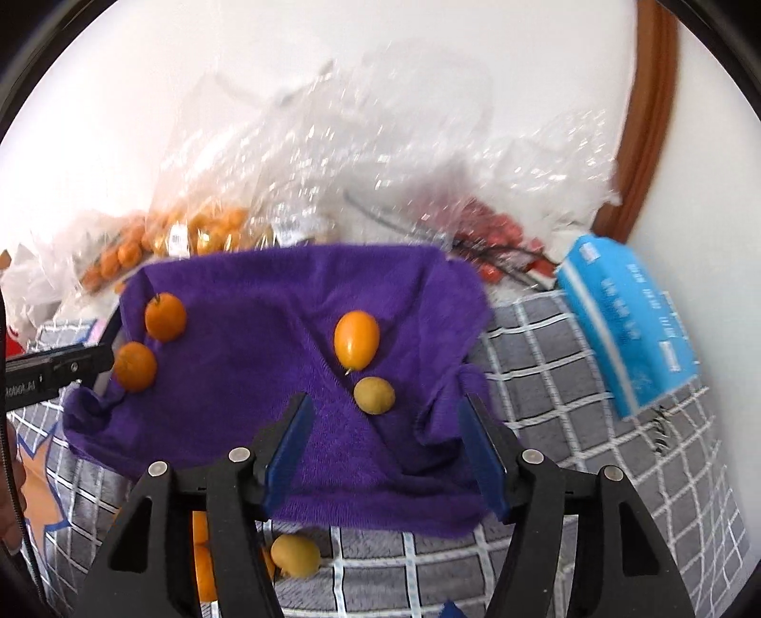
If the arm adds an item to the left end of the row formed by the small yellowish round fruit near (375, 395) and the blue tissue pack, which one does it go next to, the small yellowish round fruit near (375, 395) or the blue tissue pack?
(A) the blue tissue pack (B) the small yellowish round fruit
B
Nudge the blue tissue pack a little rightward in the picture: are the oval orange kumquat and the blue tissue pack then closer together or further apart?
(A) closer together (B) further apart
B
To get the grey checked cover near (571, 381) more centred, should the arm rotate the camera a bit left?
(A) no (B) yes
A
